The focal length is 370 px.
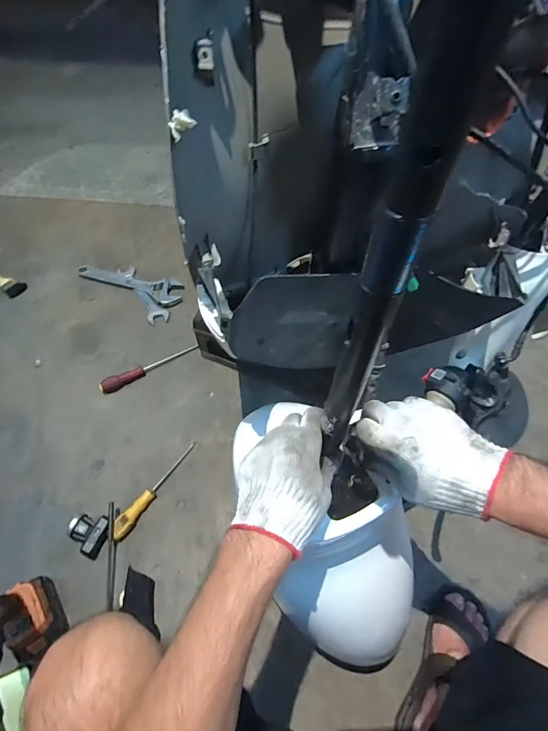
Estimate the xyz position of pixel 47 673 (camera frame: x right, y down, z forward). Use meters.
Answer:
(-0.188, 0.254, 0.306)

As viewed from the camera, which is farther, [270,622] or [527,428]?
[527,428]

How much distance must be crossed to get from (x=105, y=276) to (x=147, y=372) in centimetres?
42.9

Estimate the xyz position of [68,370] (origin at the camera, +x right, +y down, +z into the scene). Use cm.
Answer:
(-55.1, 1.3, 97.1)

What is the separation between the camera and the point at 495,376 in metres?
0.577

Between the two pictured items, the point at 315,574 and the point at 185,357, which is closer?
the point at 315,574

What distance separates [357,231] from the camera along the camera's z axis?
0.520 m

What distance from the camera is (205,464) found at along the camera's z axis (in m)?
0.862

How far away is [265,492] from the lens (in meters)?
0.336

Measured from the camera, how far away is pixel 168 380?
3.163 ft

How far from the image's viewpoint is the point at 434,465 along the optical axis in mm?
343

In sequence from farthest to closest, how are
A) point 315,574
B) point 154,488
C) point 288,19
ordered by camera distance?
point 154,488 > point 315,574 > point 288,19

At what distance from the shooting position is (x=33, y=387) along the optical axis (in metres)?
0.924

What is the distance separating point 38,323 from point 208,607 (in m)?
1.152

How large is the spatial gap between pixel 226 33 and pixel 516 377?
1.008m

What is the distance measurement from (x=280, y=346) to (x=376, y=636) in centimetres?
44.8

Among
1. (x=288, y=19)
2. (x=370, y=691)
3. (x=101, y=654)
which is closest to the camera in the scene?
(x=101, y=654)

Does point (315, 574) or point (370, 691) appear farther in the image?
point (370, 691)

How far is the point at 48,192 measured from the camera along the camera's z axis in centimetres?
154.3

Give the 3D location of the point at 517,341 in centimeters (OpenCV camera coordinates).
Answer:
(35.7, -3.6, 56.1)

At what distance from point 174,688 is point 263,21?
57.4cm

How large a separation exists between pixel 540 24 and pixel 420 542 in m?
0.790

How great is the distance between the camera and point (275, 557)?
307 mm
